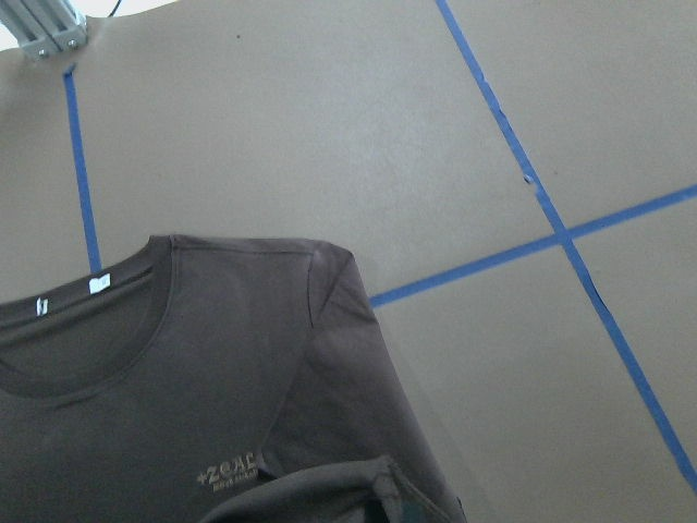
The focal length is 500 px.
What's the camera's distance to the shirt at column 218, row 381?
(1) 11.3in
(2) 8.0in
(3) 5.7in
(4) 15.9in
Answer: 4
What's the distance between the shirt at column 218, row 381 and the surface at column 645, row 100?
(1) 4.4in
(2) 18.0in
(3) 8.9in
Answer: 2
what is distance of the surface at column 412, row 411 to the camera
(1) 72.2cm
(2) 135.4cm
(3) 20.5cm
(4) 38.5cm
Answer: 4
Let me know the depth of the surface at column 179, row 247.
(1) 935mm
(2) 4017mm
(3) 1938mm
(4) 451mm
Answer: 4
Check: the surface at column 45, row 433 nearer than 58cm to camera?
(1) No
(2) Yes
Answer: 2
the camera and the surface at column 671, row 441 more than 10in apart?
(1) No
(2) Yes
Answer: 2
